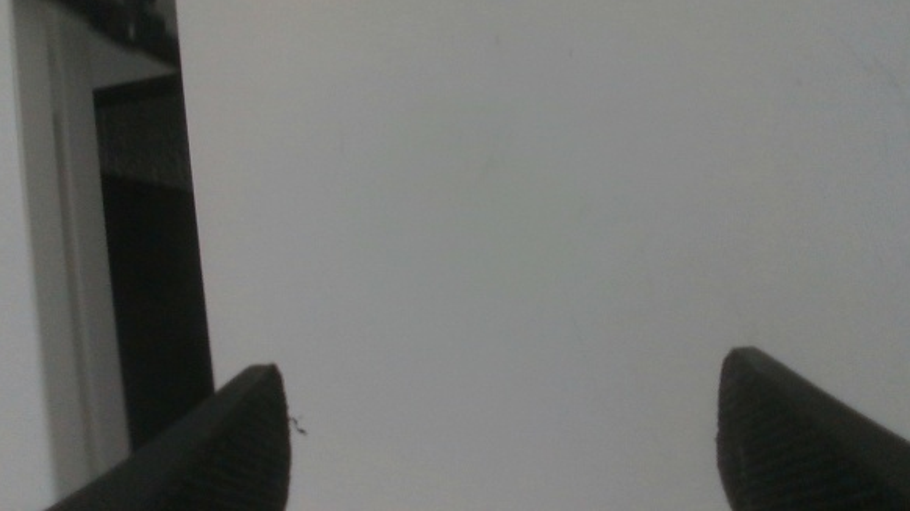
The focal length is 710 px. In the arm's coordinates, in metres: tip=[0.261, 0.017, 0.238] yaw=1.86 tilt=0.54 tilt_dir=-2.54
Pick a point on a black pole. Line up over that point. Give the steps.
Black pole: pixel (127, 19)
Spot straight below the gripper: (588, 346)
Gap right in the image ≈ -0.274 m
Gap up in the image ≈ 0.209 m
Image right, in the arm's axes = (cos(yaw), sin(yaw)) = (cos(1.86), sin(1.86)) = (-0.285, 0.958)
Image up, in the arm's axes = (-sin(yaw), cos(yaw)) = (-0.958, -0.285)
Move = gap right × image right + gap up × image up = -0.274 × (-0.285, 0.958) + 0.209 × (-0.958, -0.285) = (-0.122, -0.322) m
New position = tip + move = (0.261, 0.017) + (-0.122, -0.322) = (0.139, -0.305) m
Distance to move = √((-0.122)² + (-0.322)²) = 0.344 m
Lined up already (within 0.02 m)? 0.344 ≥ 0.02, so no
